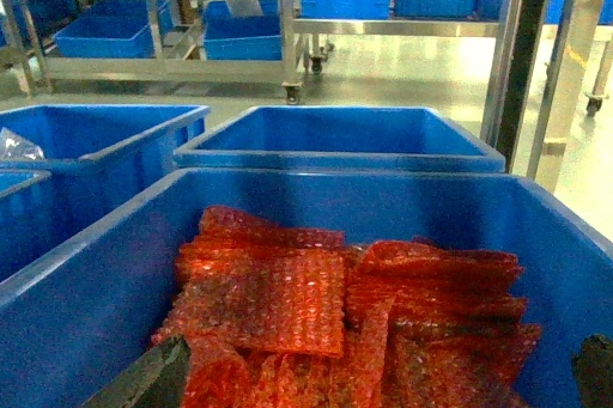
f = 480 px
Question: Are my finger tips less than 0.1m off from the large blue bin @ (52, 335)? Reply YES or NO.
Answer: NO

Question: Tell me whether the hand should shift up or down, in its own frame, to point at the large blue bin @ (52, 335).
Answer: down

